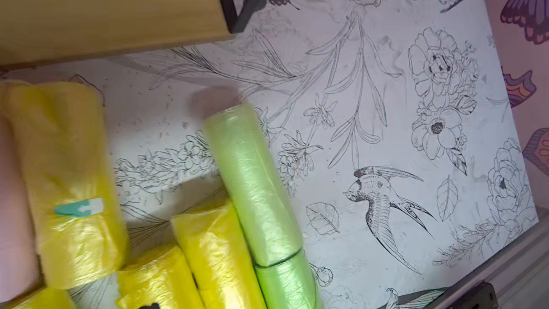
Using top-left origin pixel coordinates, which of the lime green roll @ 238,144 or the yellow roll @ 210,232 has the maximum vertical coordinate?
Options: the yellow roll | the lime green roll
the yellow roll

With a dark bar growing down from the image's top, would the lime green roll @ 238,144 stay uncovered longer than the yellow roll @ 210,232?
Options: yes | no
no

